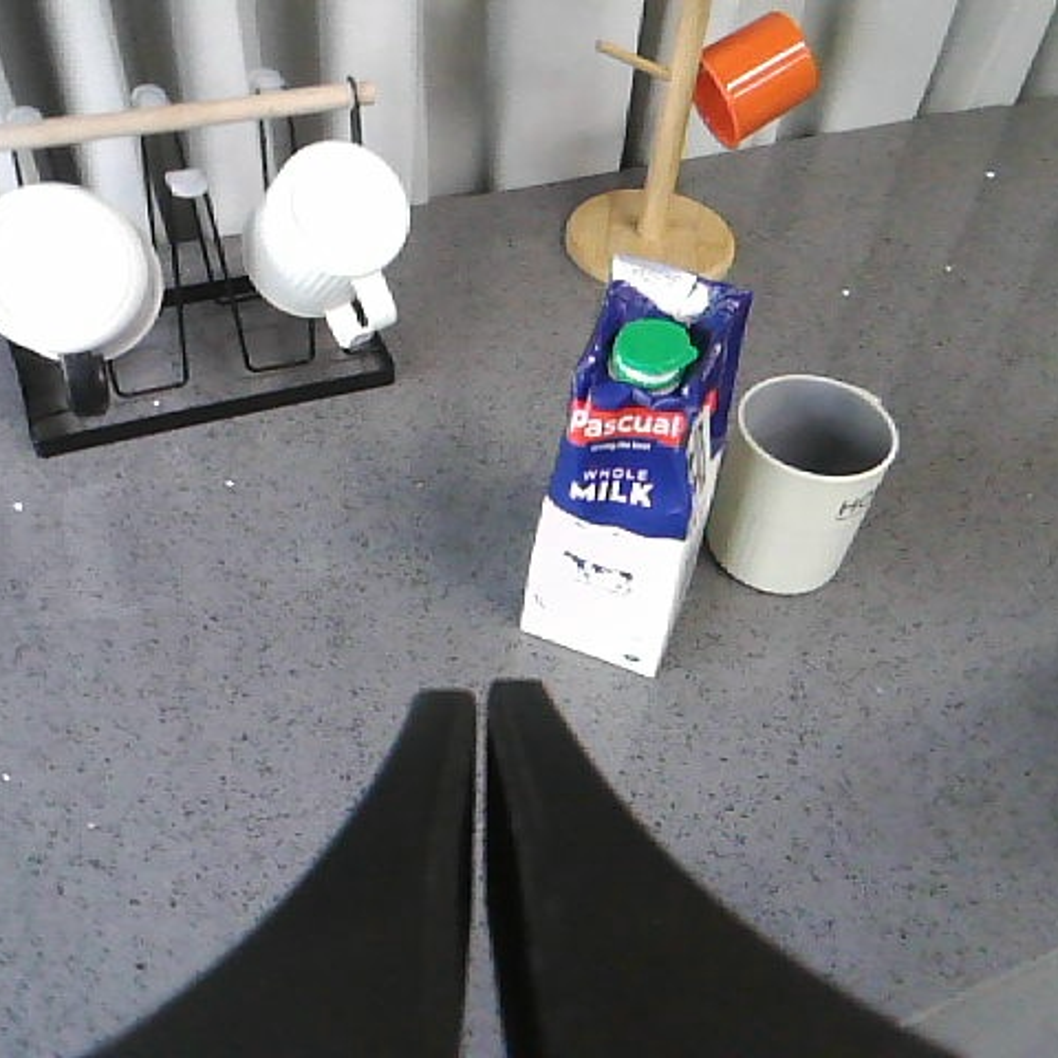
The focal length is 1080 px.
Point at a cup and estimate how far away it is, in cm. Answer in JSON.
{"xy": [812, 450], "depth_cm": 60.2}
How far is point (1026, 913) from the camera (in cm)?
47.3
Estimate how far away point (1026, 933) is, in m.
0.47
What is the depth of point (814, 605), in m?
0.59
